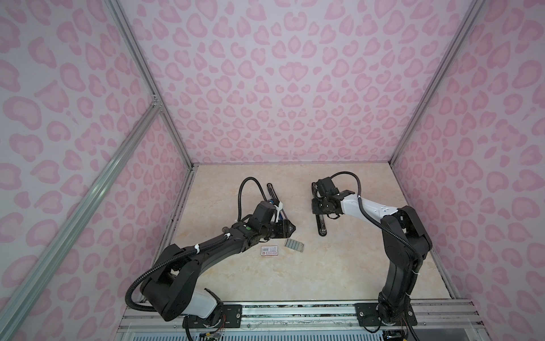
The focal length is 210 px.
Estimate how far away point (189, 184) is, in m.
1.16
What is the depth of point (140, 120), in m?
0.84
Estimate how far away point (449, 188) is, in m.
0.88
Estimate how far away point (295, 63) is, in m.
0.86
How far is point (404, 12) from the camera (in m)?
0.74
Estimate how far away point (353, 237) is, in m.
0.94
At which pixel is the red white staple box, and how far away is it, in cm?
(266, 250), 88.8 cm
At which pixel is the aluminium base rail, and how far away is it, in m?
(248, 320), 0.744 m
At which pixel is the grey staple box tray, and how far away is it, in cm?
(294, 244), 91.8 cm
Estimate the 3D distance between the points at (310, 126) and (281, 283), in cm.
74.0
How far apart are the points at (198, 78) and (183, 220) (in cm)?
63.6
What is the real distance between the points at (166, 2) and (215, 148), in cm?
62.1
